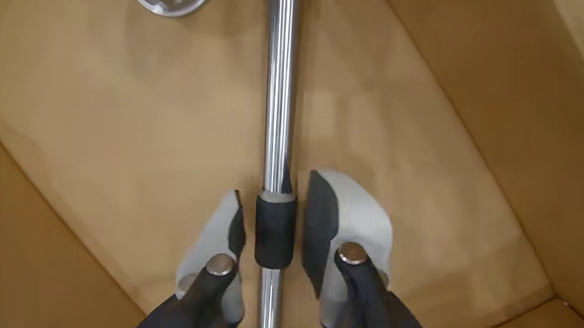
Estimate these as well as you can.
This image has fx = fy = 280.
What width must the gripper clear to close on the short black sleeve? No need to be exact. 18 millimeters
